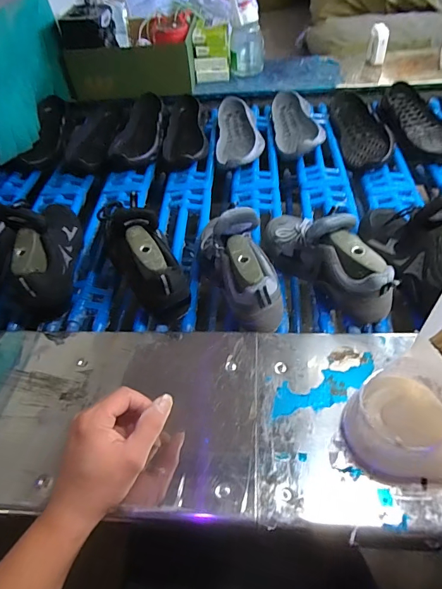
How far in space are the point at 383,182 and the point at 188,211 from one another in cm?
40.9

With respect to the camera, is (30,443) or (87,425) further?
(30,443)

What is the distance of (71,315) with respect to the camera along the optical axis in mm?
613

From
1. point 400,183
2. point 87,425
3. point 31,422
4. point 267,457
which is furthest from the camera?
point 400,183

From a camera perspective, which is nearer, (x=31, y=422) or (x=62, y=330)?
(x=31, y=422)

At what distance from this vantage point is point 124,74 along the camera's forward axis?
101.6 cm

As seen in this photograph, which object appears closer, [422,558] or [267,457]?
[267,457]

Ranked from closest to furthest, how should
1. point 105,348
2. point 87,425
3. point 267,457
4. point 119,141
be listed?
point 87,425, point 267,457, point 105,348, point 119,141

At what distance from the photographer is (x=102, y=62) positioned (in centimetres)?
98.9

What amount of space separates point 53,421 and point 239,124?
79.3 cm

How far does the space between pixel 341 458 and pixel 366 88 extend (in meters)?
0.973

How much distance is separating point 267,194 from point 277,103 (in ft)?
1.146

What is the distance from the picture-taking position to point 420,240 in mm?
550

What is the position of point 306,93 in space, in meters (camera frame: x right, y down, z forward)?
(0.227, -0.537, 1.040)

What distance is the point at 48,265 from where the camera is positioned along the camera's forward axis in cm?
58.6

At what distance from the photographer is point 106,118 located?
3.261 ft

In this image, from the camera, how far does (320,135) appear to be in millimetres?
825

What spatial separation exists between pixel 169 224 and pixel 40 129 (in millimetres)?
469

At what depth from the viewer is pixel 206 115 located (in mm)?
1002

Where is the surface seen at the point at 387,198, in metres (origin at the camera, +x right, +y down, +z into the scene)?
(0.329, -0.190, 0.772)

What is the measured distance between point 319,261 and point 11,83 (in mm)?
749

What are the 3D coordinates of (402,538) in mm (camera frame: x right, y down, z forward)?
(173, 232, 378)

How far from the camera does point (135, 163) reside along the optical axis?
0.852 meters
